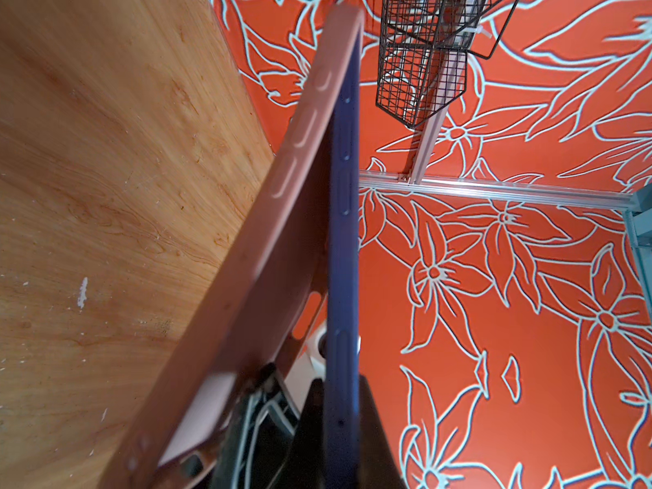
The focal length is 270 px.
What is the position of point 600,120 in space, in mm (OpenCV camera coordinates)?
(528, -223, 505)

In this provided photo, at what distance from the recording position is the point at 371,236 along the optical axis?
0.75 m

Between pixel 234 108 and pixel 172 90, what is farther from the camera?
pixel 234 108

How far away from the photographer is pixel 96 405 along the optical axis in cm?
31.0

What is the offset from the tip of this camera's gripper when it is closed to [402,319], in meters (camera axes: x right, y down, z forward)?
(0.187, 0.121, 0.574)

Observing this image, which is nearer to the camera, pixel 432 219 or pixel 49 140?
pixel 49 140

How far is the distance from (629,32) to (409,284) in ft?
1.79

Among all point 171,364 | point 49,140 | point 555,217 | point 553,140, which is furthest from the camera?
point 555,217

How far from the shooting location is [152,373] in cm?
38.7

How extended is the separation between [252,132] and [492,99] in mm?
486

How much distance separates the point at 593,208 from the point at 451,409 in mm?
615

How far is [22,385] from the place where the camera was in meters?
0.24

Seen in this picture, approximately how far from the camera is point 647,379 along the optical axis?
0.57m

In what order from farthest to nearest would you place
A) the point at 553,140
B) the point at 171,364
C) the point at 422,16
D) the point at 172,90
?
the point at 553,140 > the point at 422,16 > the point at 172,90 > the point at 171,364

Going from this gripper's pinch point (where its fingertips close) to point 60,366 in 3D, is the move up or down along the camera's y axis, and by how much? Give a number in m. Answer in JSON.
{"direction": "down", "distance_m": 0.059}

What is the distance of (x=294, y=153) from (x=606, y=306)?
87.9 cm

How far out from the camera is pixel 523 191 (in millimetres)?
722

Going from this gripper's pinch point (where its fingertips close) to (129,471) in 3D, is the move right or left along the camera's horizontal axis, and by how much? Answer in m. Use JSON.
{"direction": "left", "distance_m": 0.044}

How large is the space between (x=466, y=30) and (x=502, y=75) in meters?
0.14

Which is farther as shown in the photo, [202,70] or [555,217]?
[555,217]

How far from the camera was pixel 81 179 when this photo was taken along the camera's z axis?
264 millimetres

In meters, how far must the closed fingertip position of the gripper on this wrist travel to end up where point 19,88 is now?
0.31

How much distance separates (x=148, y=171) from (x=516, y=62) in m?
0.58

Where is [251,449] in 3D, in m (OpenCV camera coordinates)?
(-0.026, 0.066, 0.098)

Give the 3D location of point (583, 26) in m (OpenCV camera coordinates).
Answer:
(0.372, -0.294, 0.375)

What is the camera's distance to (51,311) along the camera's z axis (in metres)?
0.25

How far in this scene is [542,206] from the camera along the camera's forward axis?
720 mm
